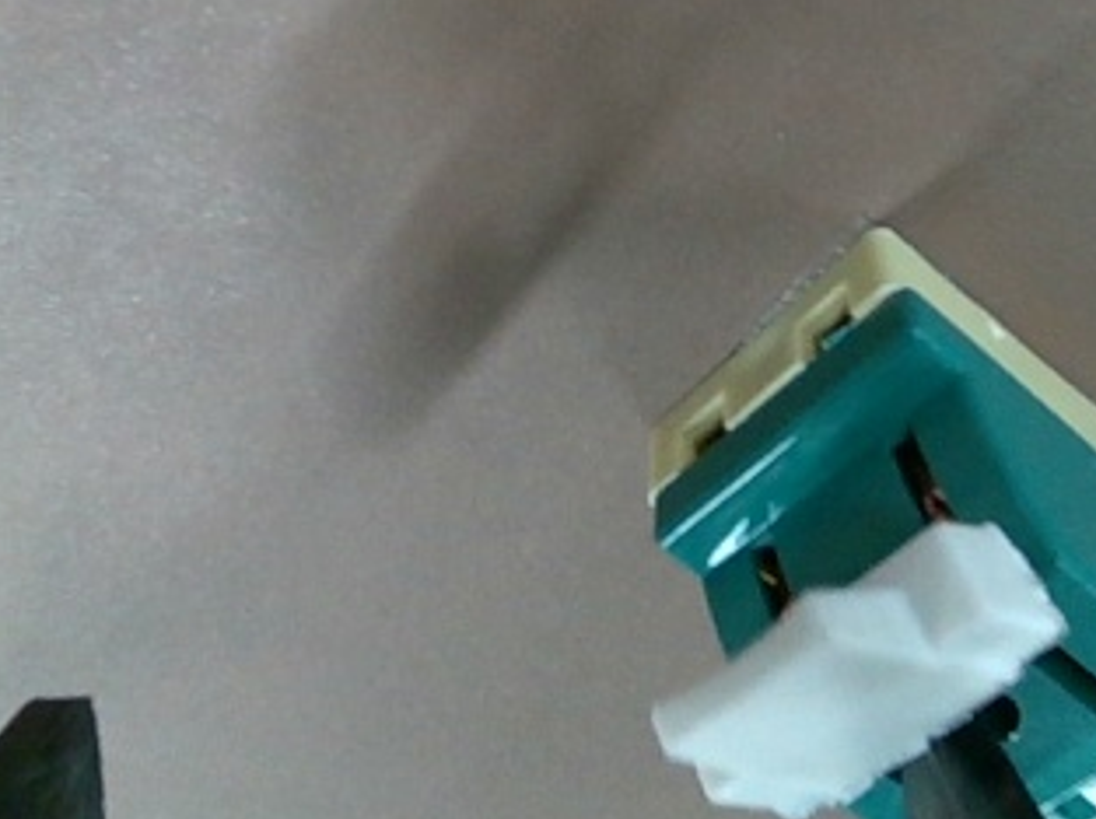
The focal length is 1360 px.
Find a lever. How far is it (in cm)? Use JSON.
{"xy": [863, 680], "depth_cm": 12.6}
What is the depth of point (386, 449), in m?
0.189
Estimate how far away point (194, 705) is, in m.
0.214
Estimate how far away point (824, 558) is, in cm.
15.4
